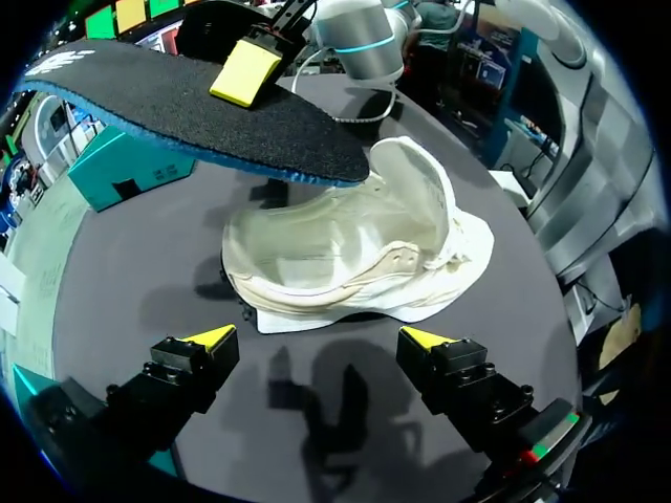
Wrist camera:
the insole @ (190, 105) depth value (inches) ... 2.3
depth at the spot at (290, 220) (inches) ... 7.3
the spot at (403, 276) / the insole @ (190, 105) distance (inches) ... 6.2
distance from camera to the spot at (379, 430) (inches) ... 6.1
